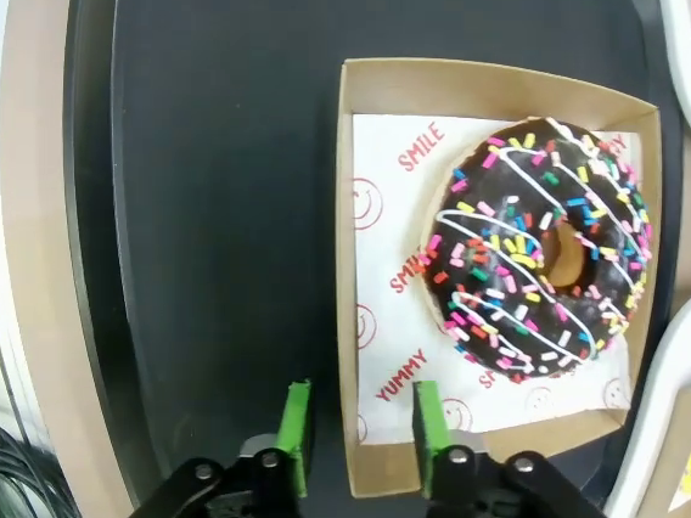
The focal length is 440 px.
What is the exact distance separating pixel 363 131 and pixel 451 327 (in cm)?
6.9

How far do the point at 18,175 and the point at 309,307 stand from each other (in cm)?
12.3

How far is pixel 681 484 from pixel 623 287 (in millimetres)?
214

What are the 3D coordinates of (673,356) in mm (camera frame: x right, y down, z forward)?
(173, 50, 182)

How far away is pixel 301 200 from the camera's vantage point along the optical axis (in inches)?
6.04

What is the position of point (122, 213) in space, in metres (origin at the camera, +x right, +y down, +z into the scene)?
(-0.079, -0.017, 0.142)

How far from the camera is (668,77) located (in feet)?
0.528

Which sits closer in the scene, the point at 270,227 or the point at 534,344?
the point at 534,344

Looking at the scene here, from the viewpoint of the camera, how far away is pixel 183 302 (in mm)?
152

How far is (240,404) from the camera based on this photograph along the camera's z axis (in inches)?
6.41

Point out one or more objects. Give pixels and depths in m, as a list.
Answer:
- tray (214,191): 0.147 m

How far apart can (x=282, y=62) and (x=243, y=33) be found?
0.018 metres

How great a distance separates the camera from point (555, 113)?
0.135 metres

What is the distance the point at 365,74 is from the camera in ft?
0.372

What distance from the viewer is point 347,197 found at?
0.419ft

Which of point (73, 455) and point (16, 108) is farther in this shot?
point (73, 455)

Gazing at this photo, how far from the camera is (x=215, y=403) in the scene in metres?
0.161
